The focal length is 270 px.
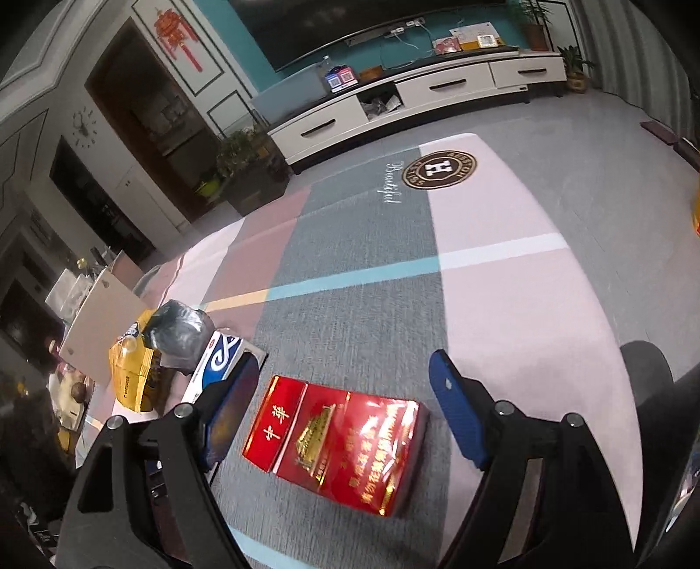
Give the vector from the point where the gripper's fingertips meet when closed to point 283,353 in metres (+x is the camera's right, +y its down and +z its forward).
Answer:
(-0.048, 0.014, 0.061)

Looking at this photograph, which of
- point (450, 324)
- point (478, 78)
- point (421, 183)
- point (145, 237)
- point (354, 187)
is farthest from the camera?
point (145, 237)

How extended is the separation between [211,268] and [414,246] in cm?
29.1

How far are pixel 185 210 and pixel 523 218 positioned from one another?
3.034m

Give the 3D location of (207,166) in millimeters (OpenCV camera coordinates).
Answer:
(-1680, -1418, 2702)

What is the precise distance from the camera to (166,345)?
0.171 metres

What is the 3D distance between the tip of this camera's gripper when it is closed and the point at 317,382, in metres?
0.047

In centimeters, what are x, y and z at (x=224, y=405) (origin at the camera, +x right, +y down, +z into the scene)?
(-4.1, 4.0, 7.7)

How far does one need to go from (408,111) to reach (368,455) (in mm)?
1693

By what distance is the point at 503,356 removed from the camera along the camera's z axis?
12.0cm

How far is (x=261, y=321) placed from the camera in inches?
8.84

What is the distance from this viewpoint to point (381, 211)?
0.246 meters

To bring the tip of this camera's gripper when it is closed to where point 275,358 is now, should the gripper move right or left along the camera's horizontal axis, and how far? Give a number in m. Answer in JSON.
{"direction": "left", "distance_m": 0.054}

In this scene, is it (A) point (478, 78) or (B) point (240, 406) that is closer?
(B) point (240, 406)

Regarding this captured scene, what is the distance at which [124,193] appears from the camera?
211.6cm

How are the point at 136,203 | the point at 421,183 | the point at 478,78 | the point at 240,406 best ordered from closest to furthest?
the point at 240,406, the point at 421,183, the point at 478,78, the point at 136,203

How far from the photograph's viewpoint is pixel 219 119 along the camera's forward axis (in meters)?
1.636

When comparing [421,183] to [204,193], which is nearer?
[421,183]

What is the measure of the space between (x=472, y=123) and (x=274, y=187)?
1.242 m

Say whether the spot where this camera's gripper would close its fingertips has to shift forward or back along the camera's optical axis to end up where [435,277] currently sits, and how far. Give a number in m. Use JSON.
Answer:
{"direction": "forward", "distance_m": 0.044}

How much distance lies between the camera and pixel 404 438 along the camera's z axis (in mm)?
99

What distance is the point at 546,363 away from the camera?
0.346 ft

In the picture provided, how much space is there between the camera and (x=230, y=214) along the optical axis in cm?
195.3

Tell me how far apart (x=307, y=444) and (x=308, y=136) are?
1722 mm

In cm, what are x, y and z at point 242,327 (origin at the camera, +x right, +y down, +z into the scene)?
(-9.6, 3.9, 23.3)

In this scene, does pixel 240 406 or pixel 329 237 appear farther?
pixel 329 237

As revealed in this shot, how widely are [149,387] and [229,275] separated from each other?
0.541 feet
